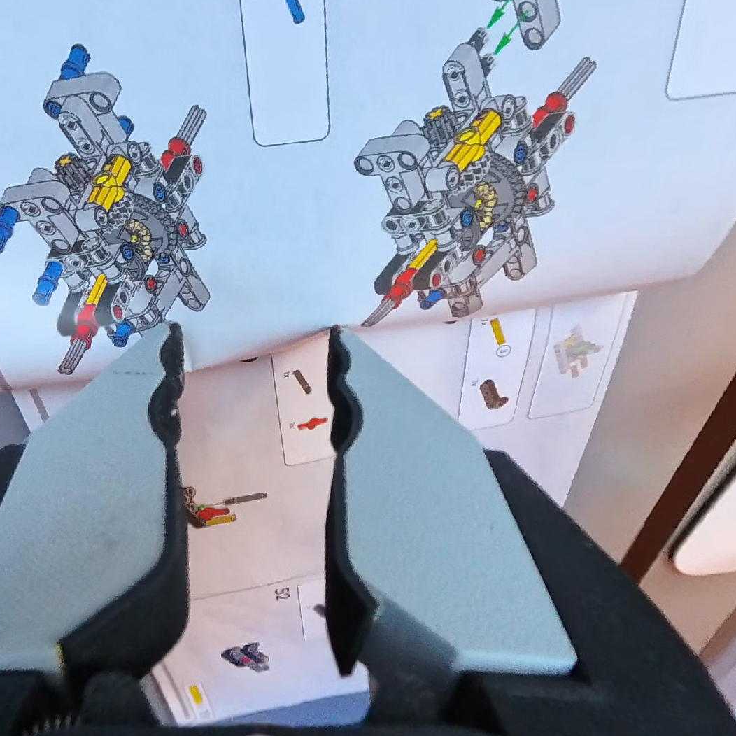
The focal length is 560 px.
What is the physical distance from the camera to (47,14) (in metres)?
0.098

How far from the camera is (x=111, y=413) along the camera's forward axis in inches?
3.70

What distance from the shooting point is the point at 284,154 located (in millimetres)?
127

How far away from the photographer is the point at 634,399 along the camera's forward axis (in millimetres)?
233

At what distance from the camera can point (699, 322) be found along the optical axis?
21.7 cm

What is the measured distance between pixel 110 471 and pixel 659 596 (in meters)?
0.353

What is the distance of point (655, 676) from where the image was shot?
0.068 metres

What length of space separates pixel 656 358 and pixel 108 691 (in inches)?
8.40

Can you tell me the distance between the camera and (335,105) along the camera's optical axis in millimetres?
125

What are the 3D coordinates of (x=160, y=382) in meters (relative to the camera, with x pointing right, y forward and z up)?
(-0.041, 0.104, -0.003)

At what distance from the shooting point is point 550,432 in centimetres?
22.5

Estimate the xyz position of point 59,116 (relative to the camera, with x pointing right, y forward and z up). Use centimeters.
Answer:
(-6.5, 10.8, 5.2)

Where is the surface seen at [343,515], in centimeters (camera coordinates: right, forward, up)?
(-0.4, 8.1, -2.1)

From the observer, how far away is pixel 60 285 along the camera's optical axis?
0.125 meters
